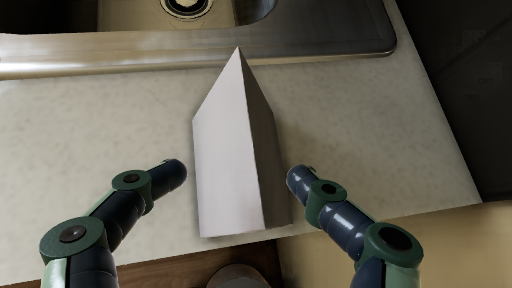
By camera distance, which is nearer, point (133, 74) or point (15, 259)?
point (15, 259)

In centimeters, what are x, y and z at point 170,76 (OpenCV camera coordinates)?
(-6.4, -5.1, 18.6)

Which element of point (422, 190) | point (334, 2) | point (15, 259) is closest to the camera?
point (15, 259)

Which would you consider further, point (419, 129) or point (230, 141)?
point (419, 129)

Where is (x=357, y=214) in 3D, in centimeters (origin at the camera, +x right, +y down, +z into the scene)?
(2.7, 1.9, 6.7)

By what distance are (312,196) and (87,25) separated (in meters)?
0.44

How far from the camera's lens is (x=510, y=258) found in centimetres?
17.3

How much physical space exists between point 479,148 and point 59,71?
30.5 centimetres

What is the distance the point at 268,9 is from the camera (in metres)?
0.26

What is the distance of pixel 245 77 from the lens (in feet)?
0.36

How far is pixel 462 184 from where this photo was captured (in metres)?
0.18

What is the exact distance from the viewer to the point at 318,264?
1.809ft

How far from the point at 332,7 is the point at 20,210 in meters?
0.28

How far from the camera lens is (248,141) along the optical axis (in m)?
0.10

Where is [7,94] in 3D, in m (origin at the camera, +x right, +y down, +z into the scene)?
(-0.169, -0.034, 0.168)

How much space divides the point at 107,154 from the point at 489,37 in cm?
26.4

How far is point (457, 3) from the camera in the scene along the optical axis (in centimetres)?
18.3

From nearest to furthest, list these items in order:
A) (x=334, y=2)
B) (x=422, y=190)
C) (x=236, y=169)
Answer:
(x=236, y=169) → (x=422, y=190) → (x=334, y=2)

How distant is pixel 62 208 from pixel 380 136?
0.721 feet

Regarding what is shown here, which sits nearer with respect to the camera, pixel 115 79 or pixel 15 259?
pixel 15 259

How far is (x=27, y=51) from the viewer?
177mm

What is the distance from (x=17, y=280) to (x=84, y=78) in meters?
0.13

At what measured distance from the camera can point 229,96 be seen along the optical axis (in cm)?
11.8
